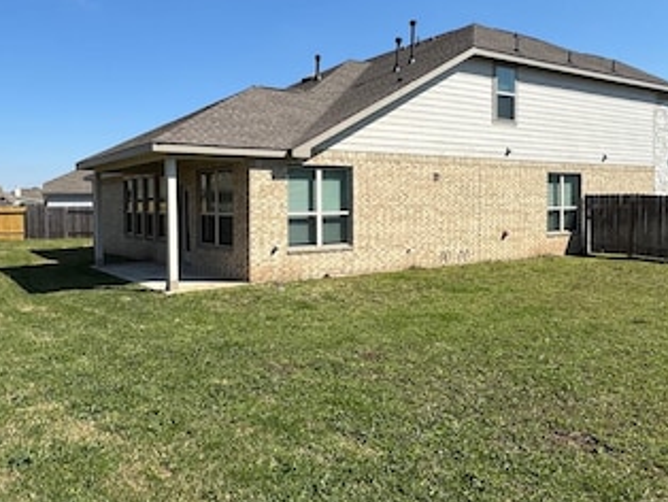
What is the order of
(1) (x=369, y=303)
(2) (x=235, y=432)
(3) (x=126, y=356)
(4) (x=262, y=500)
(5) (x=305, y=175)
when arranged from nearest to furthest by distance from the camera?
(4) (x=262, y=500) → (2) (x=235, y=432) → (3) (x=126, y=356) → (1) (x=369, y=303) → (5) (x=305, y=175)

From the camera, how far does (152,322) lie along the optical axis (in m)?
8.73

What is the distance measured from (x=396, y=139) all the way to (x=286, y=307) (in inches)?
223

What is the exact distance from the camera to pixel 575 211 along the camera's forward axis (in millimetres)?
18525

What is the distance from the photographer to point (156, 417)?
16.5ft

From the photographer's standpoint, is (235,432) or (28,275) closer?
(235,432)

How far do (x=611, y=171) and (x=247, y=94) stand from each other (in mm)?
11066

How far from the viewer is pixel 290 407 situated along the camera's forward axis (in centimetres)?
540

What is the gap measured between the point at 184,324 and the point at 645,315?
6.69 m

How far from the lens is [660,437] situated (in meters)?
5.06

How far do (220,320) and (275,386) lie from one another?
3.16 metres

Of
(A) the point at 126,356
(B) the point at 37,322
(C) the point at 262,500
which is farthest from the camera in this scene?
(B) the point at 37,322

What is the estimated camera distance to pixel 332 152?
1307 cm

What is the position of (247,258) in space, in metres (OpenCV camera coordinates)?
(-1.74, 0.14, 12.16)

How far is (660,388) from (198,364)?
14.4 feet

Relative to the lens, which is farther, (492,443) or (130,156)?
(130,156)

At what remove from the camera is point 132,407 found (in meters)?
5.25

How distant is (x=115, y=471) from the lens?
159 inches

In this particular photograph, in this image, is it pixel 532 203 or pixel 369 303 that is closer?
pixel 369 303

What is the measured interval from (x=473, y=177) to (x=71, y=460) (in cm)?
1313

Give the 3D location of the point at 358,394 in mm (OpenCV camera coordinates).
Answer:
(185, 1294, 5816)

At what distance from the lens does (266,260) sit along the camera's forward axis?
12335 mm

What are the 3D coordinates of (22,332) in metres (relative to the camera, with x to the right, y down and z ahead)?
(-4.26, 1.13, 7.99)
